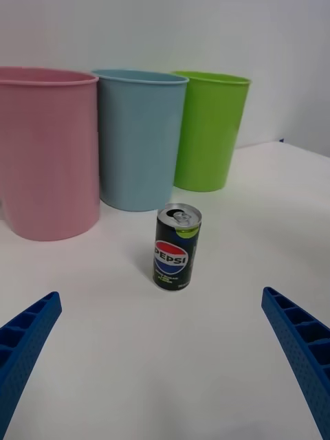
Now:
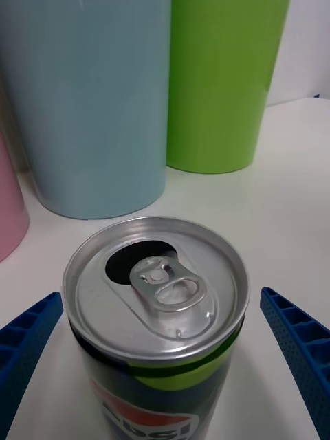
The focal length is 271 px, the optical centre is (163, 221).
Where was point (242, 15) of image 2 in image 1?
[218, 113]
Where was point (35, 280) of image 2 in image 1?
[111, 236]
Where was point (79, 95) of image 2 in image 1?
[139, 152]
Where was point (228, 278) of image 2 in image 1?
[197, 217]
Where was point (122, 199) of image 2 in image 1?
[150, 201]
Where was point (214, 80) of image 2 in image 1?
[202, 142]
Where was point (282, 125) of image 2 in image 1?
[250, 162]
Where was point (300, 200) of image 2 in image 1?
[247, 209]
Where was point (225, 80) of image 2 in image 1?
[209, 142]
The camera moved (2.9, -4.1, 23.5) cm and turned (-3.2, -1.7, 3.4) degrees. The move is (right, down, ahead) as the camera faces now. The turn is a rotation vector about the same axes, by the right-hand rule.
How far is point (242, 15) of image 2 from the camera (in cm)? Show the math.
Same point in image 1: (218, 113)
Lens distortion: small
Corrected for the turn = (218, 113) rotated by (3.2, 1.7, -3.4) degrees = (221, 91)
Parallax in y = 91 - 15 = 76 px
Pixels from centre = 91 - 221 = -130 px
Depth = (focal length · move down - pixels from centre · move ahead) / parallax = (271 · (-4.1) - (-130) · 23.5) / 76 = (-1111.1 - (-3055)) / 76 = 1943.9 / 76 = 25.6 cm
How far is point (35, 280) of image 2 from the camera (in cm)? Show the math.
Same point in image 1: (111, 236)
Lens distortion: small
Corrected for the turn = (111, 236) rotated by (3.2, 1.7, -3.4) degrees = (120, 224)
Parallax in x = 120 - 35 = 85 px
Pixels from centre = 120 - 163 = -43 px
Depth = (focal length · move right - pixels from centre · move ahead) / parallax = (271 · 2.9 - (-43) · 23.5) / 85 = (785.9 - (-1010.5)) / 85 = 1796.4 / 85 = 21.1 cm
